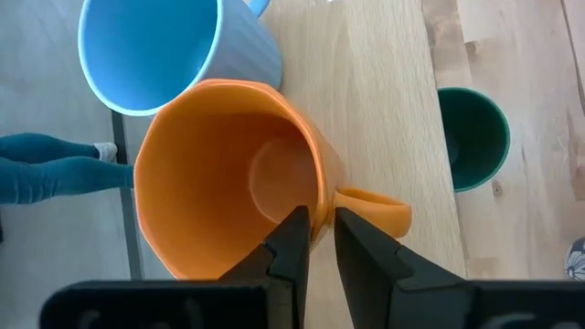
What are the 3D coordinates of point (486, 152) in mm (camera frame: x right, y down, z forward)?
(156, -13, 240)

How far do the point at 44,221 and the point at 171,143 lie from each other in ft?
6.99

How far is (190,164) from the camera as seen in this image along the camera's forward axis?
0.15 metres

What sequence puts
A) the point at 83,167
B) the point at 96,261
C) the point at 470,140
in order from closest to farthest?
the point at 470,140
the point at 83,167
the point at 96,261

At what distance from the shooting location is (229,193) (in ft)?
0.58

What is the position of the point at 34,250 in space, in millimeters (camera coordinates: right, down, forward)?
(-1542, 492, 1729)

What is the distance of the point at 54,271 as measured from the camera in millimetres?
1666

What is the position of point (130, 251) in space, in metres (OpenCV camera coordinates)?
(-0.828, 0.423, 1.474)

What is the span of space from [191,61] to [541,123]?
326 mm

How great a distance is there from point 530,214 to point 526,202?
0.039 ft

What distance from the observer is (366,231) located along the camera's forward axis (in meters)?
0.08

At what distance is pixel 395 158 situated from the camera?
193 millimetres

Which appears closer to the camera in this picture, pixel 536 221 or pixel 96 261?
pixel 536 221

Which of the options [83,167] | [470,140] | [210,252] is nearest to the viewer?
[210,252]

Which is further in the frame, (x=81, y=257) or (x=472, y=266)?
(x=81, y=257)

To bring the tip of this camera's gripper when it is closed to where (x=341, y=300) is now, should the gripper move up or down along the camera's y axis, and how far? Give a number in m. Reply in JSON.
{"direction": "down", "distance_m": 0.072}

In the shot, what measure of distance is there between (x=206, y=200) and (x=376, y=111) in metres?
0.12

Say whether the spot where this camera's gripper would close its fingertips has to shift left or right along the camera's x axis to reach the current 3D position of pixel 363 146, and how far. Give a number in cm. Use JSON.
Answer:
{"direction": "right", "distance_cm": 3.6}

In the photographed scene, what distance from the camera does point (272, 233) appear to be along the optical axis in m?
0.08

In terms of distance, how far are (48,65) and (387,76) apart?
2079 mm

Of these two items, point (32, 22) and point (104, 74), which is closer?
point (104, 74)

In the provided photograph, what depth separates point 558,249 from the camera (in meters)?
0.28

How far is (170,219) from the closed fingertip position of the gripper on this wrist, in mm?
78

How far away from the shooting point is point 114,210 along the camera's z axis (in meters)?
1.52

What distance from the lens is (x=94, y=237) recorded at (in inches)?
61.62

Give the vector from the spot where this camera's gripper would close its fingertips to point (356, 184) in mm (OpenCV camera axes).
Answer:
(32, -8, 92)

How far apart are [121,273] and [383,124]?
169.8 centimetres
